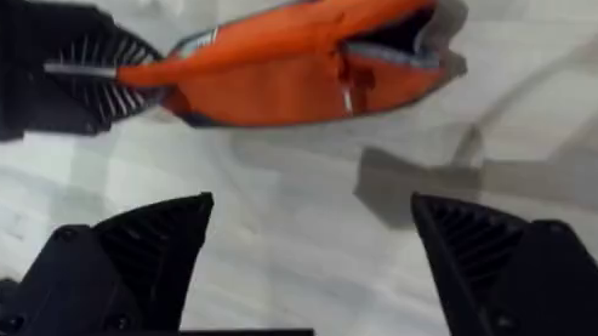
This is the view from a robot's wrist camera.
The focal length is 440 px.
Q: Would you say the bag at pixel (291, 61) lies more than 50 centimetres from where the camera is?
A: No.
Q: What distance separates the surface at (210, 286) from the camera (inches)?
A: 16.7 inches.
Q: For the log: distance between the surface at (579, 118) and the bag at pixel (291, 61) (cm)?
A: 17.5 centimetres.
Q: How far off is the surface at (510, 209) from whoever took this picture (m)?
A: 0.287 metres.
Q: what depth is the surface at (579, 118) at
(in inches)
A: 10.3 inches.
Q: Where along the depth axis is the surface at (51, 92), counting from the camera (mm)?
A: 297 millimetres.
